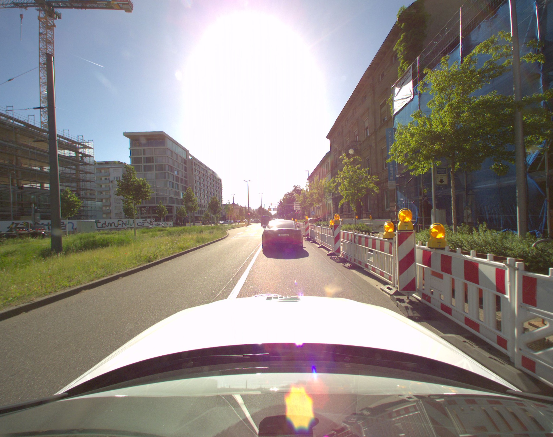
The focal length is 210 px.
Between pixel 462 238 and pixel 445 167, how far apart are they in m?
3.87

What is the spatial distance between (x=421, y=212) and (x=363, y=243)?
35.3 ft

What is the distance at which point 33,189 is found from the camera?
128ft

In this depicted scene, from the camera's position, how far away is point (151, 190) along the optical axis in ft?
51.7

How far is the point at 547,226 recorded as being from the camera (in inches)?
242

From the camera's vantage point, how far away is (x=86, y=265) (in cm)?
619

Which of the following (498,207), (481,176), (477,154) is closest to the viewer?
(477,154)

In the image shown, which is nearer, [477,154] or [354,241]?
[354,241]

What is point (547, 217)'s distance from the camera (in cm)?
613

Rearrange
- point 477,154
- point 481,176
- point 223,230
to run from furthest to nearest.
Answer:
point 223,230 > point 481,176 > point 477,154

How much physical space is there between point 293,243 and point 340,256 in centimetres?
212

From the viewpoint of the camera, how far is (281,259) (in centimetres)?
755

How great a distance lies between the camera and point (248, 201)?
58.2 meters

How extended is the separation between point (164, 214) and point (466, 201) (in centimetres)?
4941

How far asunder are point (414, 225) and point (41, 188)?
7273 centimetres

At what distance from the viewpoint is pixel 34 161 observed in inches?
1723

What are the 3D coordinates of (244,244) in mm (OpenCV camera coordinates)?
(-2139, 1571, 12285)

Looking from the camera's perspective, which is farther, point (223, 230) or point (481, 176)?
point (223, 230)

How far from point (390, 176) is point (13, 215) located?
190 ft

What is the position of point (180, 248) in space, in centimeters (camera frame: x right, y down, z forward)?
(-493, 150, 1022)

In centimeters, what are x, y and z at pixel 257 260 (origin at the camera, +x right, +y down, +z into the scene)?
(-82, 155, 753)

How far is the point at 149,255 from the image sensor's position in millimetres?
7703
